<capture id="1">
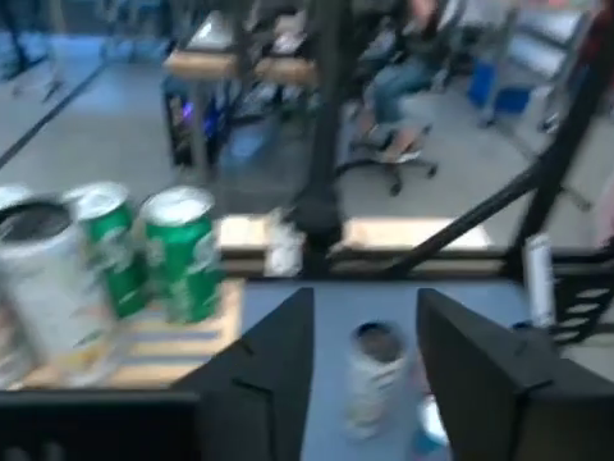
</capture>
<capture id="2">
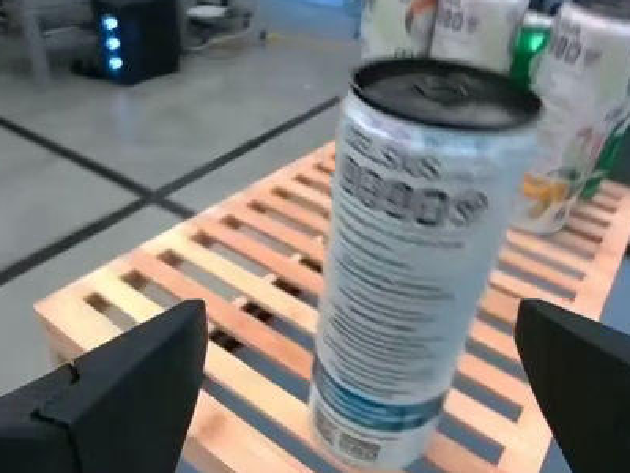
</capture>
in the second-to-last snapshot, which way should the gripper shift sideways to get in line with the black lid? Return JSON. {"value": "left"}
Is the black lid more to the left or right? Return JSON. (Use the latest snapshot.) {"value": "right"}
